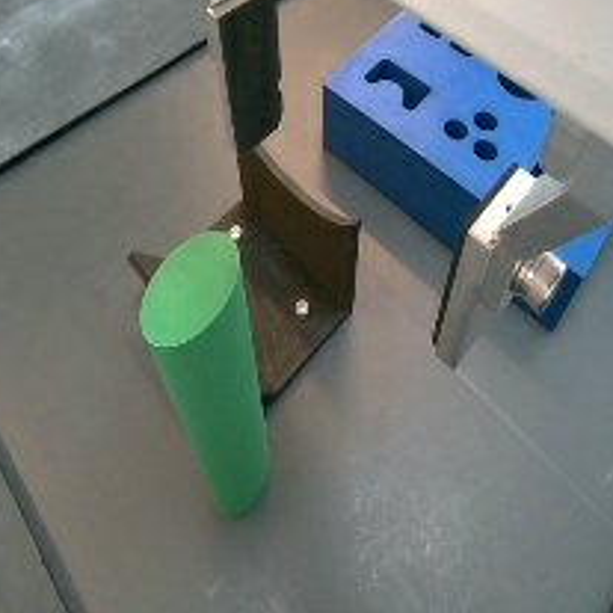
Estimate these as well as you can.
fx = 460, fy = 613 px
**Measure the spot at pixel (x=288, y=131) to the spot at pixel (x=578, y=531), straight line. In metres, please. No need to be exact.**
Roughly 0.33 m

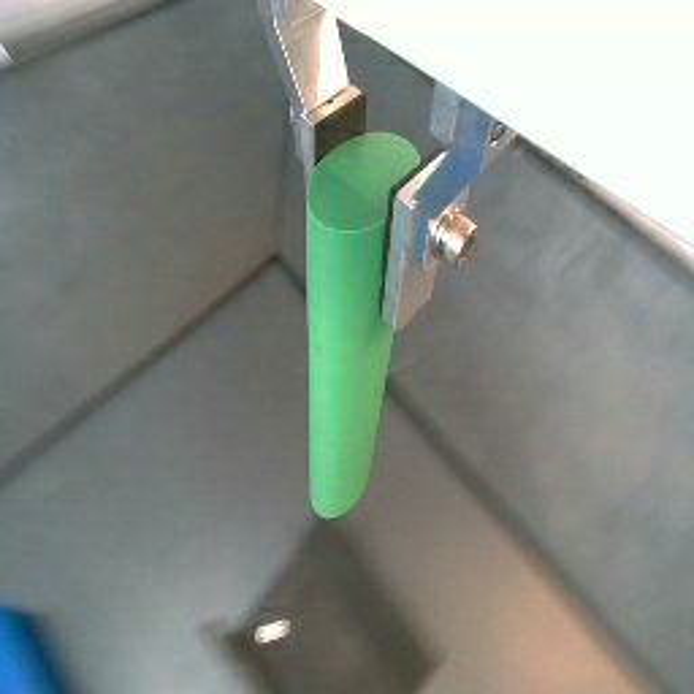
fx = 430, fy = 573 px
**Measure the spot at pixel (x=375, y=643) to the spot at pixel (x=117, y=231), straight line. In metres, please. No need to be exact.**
Roughly 0.35 m

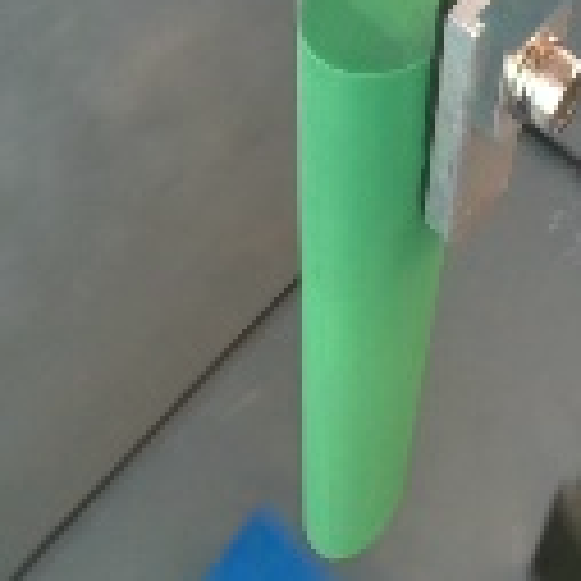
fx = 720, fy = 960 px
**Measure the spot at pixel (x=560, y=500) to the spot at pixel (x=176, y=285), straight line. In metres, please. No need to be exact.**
Roughly 0.25 m

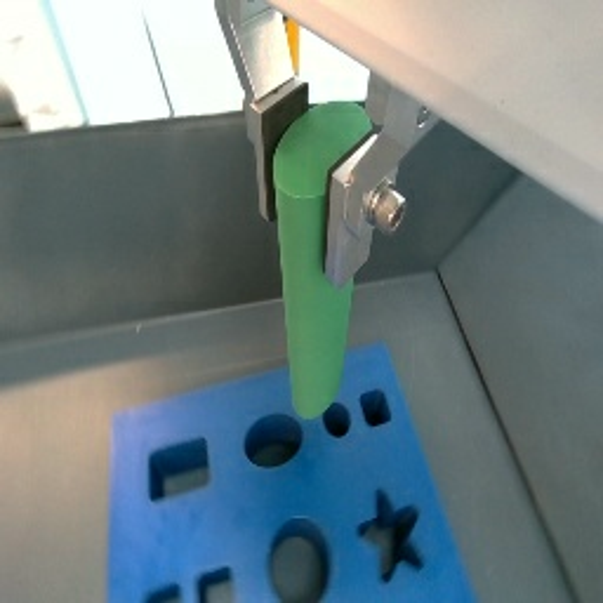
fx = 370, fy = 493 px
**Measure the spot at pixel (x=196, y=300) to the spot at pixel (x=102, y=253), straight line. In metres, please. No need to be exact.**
Roughly 0.09 m

